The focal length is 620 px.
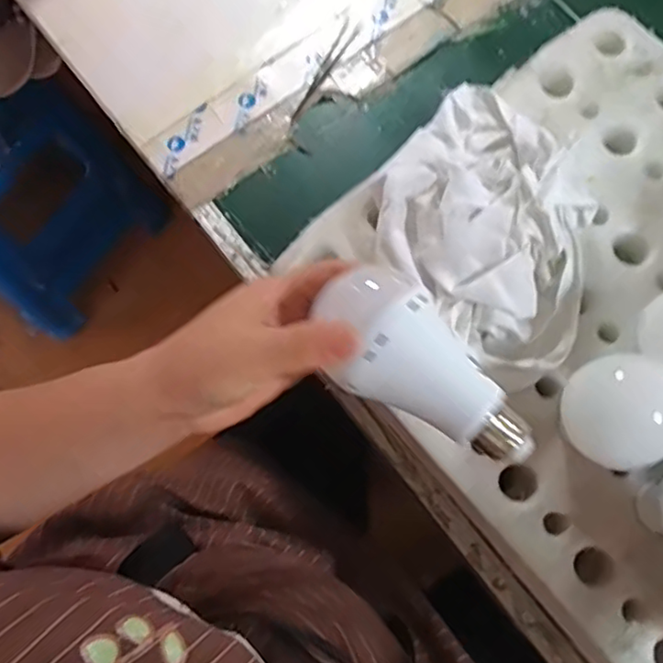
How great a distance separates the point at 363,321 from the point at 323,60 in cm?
41.0

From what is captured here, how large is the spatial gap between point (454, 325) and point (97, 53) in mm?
443

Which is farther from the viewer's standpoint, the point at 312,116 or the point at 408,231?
the point at 312,116

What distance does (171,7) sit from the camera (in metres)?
0.63

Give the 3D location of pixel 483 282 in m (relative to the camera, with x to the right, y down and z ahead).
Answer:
(0.102, -0.032, 0.424)

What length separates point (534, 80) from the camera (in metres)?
0.52

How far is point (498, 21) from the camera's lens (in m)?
0.63

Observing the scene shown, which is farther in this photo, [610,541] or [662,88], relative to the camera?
[662,88]

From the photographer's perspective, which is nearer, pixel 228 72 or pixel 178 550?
pixel 178 550

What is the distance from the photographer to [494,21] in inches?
24.73

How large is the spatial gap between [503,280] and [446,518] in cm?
19.4

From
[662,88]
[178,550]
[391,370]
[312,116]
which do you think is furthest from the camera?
[312,116]

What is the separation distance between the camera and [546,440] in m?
0.43

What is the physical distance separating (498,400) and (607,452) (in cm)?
11.1

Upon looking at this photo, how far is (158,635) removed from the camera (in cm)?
26.1

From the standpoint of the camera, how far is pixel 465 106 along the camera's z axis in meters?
0.49

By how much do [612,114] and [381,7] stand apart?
10.26 inches

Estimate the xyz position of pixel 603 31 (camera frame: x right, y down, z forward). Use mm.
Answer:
(227, -249, 535)

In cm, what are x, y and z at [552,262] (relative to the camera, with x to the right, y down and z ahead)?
(15.1, -4.6, 43.0)

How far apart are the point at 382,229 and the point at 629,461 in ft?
0.72

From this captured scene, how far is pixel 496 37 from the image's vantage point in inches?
24.51

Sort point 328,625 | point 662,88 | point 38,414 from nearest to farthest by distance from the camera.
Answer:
point 38,414 < point 328,625 < point 662,88

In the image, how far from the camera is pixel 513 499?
42.6cm
